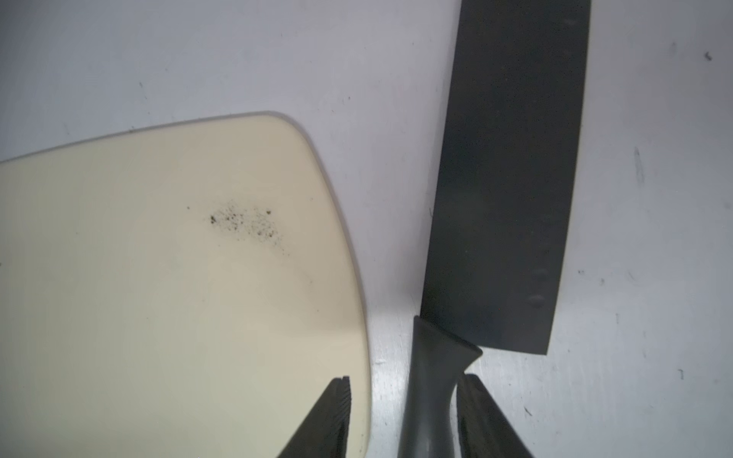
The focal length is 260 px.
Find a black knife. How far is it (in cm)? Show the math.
Position in the image: (512, 178)
Edge pixels: (433, 219), (565, 239)
Apparent size = sqrt((565 - 433)^2 + (239 - 219)^2) = 134 px
Physical size ≈ 6.2 cm
Depth = focal length * physical size / apparent size = 260 * 6.2 / 134 = 12.0 cm
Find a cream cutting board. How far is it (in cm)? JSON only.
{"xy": [178, 278], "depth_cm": 14.1}
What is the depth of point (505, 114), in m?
0.121
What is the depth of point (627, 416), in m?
0.129
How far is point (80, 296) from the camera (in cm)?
14.7
